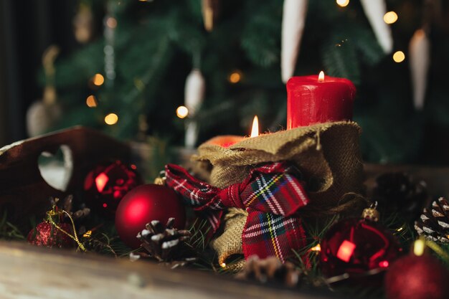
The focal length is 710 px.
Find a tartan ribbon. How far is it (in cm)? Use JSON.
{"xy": [260, 203], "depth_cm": 71.2}
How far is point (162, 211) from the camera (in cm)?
76.1
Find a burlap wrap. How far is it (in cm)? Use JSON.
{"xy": [310, 156], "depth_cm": 69.8}
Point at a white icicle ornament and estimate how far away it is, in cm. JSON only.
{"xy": [419, 66], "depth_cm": 106.8}
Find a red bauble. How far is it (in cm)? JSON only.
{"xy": [357, 248], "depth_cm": 64.8}
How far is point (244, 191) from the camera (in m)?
0.721
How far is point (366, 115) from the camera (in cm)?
114.4
